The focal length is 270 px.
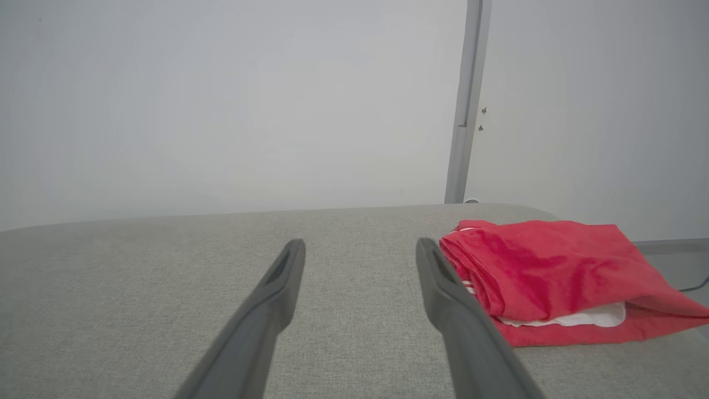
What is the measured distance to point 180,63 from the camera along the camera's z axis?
20.50 inches

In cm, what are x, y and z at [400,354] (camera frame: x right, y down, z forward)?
(3.9, 12.8, 22.3)

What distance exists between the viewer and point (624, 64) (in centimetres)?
62.4

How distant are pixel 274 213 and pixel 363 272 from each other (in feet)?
0.724

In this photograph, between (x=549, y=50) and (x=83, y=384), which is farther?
(x=549, y=50)

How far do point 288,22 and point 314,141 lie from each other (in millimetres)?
229

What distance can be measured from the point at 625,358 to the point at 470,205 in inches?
11.47

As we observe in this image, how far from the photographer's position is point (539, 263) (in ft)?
0.805

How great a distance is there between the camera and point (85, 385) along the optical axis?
8.15 inches

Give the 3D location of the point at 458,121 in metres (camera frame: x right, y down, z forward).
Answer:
(0.254, -0.188, 0.653)

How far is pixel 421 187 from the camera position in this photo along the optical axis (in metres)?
0.658

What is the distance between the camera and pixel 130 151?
59.2 centimetres

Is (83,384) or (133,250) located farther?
(133,250)

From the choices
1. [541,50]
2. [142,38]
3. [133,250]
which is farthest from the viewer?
[541,50]

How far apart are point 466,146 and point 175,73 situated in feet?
2.180

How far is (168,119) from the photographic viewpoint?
0.567 metres

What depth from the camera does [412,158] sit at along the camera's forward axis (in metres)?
0.628

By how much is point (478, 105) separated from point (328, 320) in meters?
0.609

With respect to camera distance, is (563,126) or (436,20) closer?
(436,20)

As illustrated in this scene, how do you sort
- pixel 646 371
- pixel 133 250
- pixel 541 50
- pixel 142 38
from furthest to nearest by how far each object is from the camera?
pixel 541 50
pixel 142 38
pixel 133 250
pixel 646 371

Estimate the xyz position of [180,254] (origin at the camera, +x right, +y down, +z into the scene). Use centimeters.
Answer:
(-23.0, 7.3, 35.6)

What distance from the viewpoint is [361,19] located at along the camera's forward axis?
0.505 meters

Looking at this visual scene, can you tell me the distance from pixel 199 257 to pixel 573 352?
40.6 cm
